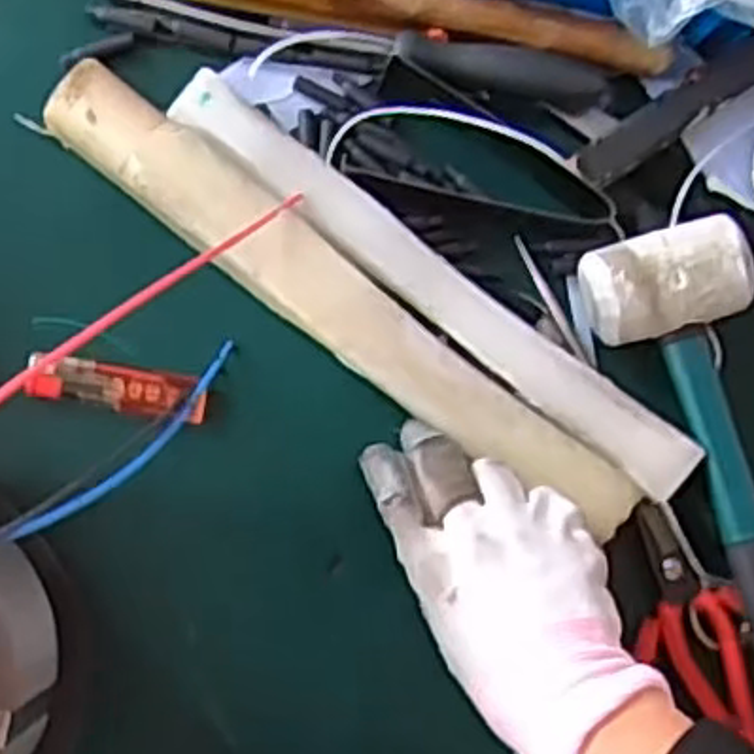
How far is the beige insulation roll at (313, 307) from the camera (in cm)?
54.7
